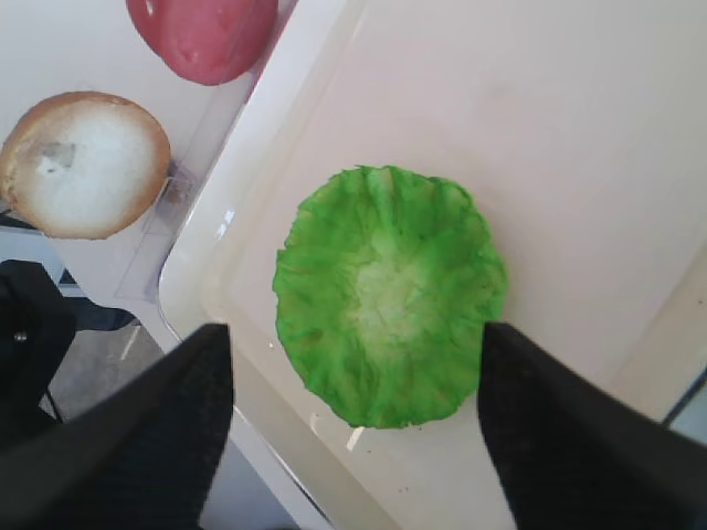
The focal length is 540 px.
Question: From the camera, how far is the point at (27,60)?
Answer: 50.0 cm

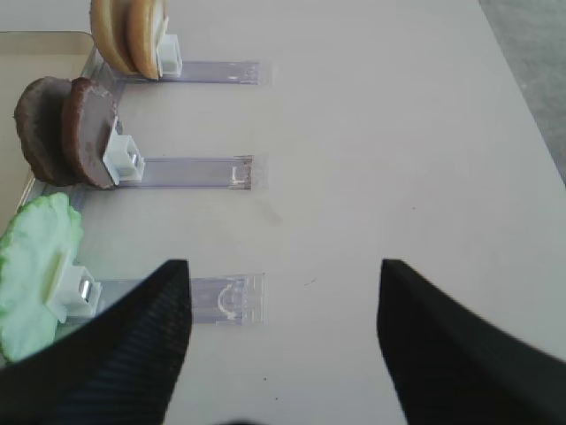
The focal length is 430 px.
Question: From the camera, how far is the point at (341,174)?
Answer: 41.2 cm

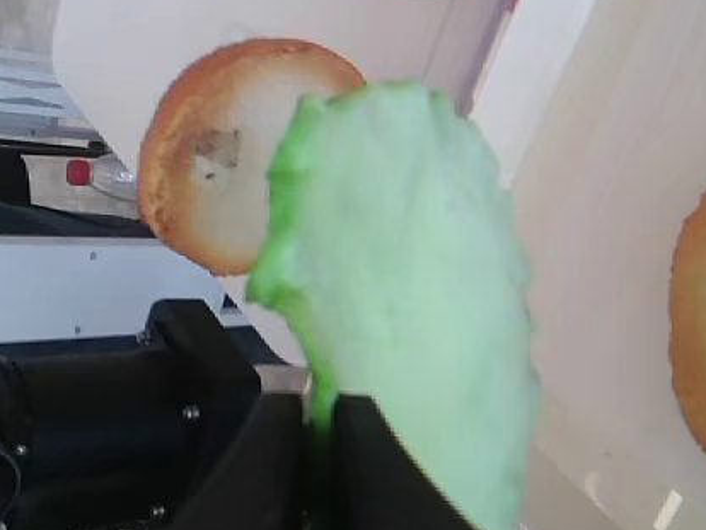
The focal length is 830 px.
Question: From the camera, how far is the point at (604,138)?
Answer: 25.7 cm

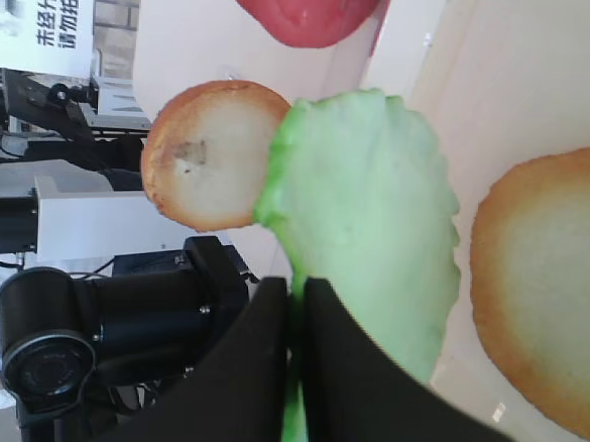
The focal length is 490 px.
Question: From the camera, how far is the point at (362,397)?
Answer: 6.9 cm

